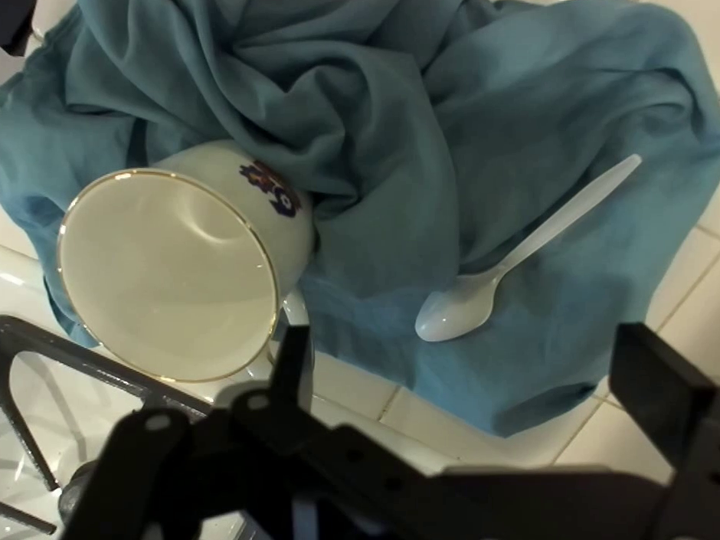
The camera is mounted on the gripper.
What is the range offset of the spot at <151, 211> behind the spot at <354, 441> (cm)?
11.6

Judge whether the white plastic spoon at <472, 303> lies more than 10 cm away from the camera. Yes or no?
yes

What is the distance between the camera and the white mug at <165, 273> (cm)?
22.3

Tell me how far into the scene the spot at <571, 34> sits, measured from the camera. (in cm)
23.8

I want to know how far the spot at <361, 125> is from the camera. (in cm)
24.4

